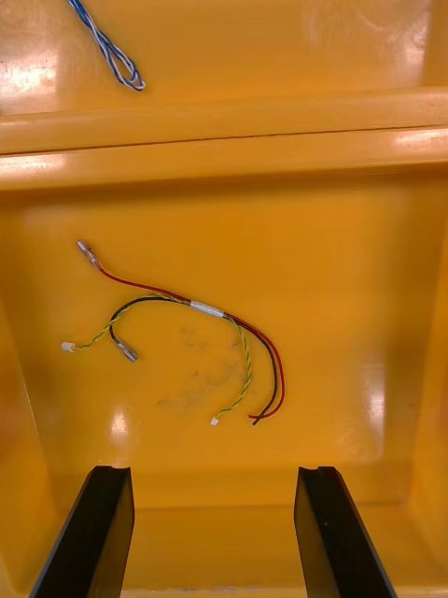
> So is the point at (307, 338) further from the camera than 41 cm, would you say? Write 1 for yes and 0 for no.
0
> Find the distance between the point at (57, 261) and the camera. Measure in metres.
0.246 m
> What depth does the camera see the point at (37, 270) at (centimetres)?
24.8 cm
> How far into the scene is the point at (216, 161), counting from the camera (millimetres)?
165 mm
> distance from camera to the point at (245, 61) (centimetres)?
20.7 cm
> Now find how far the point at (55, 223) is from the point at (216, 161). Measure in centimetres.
12.8 cm
